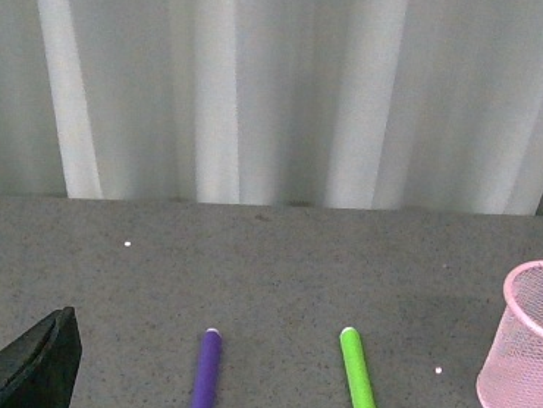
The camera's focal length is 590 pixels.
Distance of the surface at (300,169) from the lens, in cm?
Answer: About 66.8 centimeters.
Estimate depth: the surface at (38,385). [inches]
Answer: Around 3.2 inches.
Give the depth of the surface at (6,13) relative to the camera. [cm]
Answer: Looks like 57.9 centimeters.
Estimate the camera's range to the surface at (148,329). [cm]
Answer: Estimated at 47.6 centimeters.
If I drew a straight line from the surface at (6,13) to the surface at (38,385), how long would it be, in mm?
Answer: roughly 589 millimeters
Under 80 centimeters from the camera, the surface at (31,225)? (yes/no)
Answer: Yes.
